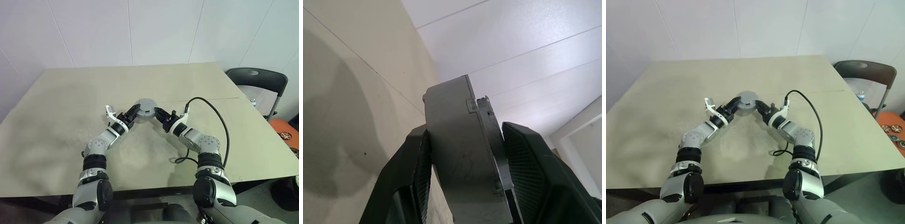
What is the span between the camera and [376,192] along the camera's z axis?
0.062m

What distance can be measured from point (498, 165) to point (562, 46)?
2.663 feet

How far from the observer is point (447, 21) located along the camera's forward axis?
20.68 inches

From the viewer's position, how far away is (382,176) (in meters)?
0.067

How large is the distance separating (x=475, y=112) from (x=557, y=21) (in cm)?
69.9

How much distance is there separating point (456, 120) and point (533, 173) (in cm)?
4.0

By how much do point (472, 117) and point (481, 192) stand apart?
3.4cm

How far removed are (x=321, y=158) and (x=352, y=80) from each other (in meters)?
0.076

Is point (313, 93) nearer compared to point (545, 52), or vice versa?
point (313, 93)

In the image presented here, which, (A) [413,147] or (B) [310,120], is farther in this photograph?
(B) [310,120]

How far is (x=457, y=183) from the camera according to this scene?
84mm

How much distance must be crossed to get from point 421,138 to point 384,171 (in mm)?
19

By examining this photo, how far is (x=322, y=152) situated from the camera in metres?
0.098

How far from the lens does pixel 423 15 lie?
495 mm

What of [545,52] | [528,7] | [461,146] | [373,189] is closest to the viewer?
[373,189]

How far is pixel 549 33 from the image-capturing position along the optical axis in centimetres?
65.4

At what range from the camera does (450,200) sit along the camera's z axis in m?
0.087

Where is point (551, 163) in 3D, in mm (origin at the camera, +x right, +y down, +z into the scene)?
(35, 17, 63)

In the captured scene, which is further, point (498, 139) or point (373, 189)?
point (498, 139)

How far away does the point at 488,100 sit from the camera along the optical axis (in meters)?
0.103

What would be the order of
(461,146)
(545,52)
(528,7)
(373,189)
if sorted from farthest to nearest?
(545,52)
(528,7)
(461,146)
(373,189)

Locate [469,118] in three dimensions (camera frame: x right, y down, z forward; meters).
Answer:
(0.008, 0.002, 0.087)

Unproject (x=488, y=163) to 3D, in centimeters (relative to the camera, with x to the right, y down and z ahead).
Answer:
(1.6, 2.2, 8.1)
